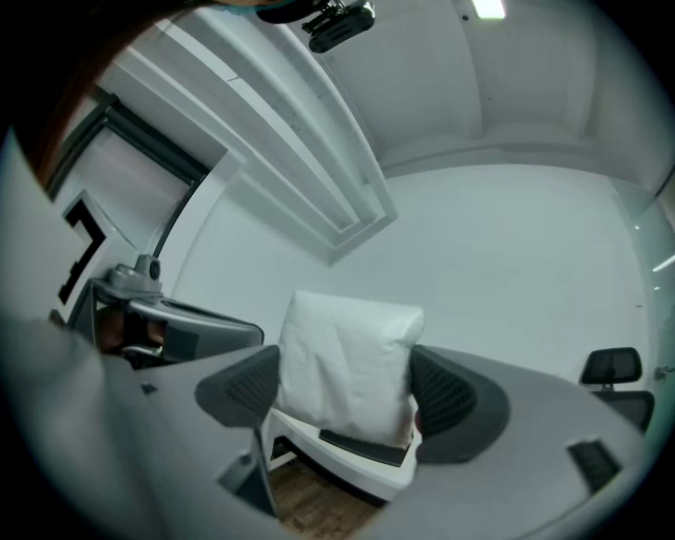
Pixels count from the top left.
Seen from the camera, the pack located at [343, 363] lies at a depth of 7 centimeters.
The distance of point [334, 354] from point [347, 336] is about 1 centimeter.
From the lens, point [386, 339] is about 8 centimeters away.
